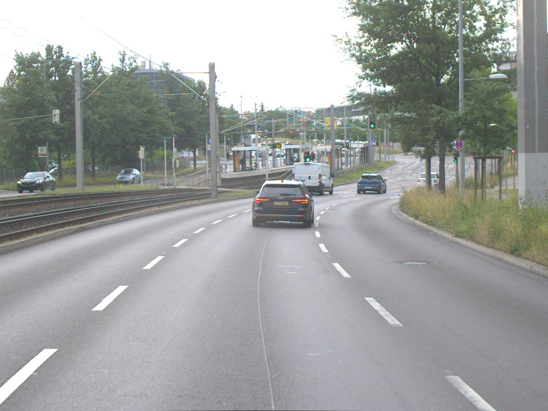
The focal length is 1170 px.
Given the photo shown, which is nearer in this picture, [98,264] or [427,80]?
[98,264]

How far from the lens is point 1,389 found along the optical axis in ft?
27.4

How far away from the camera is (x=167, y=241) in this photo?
1043 inches

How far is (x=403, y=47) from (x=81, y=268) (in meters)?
33.8

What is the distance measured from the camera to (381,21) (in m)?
49.1

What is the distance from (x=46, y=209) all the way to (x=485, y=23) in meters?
18.2

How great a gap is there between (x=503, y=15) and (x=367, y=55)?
6.04m

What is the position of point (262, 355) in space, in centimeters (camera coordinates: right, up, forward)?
(-10, -131, 1031)

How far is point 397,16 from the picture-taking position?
4523cm

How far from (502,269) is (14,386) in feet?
43.3

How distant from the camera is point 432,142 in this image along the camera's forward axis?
6405 centimetres

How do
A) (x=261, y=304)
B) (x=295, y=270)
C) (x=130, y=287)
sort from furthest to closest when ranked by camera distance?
1. (x=295, y=270)
2. (x=130, y=287)
3. (x=261, y=304)

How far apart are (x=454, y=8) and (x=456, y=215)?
1512cm

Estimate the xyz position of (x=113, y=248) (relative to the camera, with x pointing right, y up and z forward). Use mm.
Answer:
(-3225, -867, 23559)

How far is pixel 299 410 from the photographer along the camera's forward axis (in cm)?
790

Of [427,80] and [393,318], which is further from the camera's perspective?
[427,80]

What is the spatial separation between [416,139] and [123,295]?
162 feet

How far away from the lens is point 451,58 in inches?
1864

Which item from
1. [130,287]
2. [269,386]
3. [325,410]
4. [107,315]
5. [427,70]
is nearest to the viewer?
[325,410]

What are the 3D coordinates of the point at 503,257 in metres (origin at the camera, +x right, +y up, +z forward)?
(4.49, -1.01, 22.97)

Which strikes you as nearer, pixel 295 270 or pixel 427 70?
pixel 295 270

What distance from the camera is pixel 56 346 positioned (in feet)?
34.3

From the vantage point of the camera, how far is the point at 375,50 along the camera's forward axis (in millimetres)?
46261
